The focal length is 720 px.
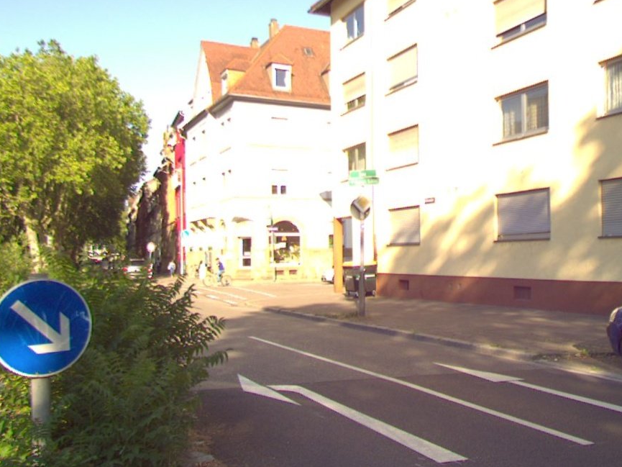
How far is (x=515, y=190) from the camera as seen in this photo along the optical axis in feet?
63.0

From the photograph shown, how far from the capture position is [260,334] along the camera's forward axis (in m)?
16.2

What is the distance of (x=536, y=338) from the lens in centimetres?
1304

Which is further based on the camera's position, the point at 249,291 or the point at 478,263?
the point at 249,291

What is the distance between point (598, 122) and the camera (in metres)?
16.2

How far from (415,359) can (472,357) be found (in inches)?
37.3

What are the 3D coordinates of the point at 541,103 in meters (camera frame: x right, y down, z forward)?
(6.29, -3.44, 18.90)

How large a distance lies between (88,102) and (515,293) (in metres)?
32.6

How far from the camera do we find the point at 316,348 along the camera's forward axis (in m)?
13.0

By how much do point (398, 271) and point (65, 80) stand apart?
29.0m

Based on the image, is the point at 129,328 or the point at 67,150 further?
the point at 67,150

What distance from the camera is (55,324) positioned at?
4.72m

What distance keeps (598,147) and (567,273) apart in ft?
10.2

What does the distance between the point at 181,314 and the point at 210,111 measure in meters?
45.0

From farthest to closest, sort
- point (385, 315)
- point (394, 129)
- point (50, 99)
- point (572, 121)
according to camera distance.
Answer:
1. point (50, 99)
2. point (394, 129)
3. point (385, 315)
4. point (572, 121)

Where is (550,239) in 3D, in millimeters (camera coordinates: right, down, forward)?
(6196, 141, 17929)

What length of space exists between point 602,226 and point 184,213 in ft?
159

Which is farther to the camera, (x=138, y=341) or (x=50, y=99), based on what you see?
(x=50, y=99)

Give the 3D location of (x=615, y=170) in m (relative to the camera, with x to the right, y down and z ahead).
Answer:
(6.98, -1.41, 15.68)

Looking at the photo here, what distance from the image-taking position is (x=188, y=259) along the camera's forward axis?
5885 centimetres

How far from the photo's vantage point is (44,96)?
164 ft

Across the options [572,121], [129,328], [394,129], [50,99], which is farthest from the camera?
[50,99]

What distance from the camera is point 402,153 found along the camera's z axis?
25.7 metres
